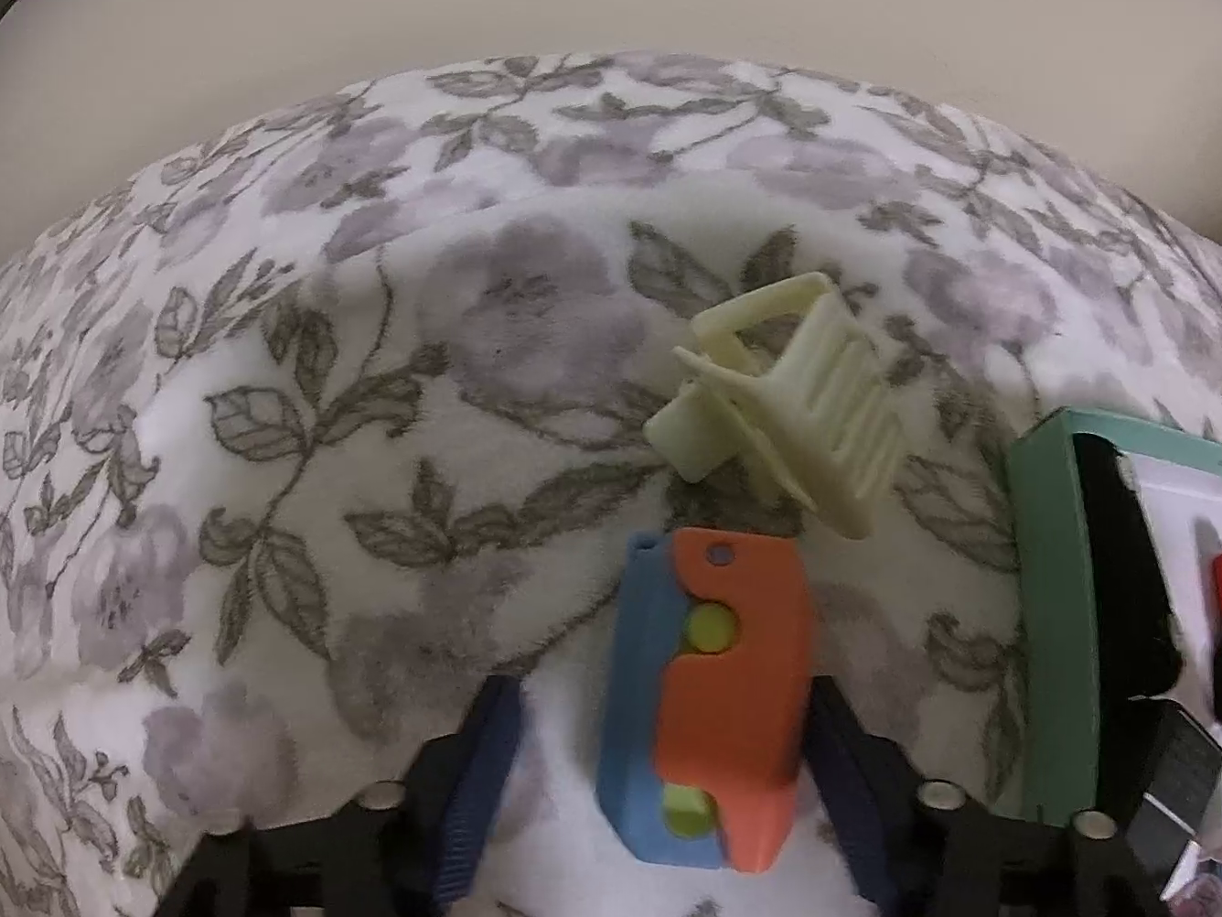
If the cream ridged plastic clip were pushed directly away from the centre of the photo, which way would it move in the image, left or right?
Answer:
Right
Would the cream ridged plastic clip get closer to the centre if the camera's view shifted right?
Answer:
Yes
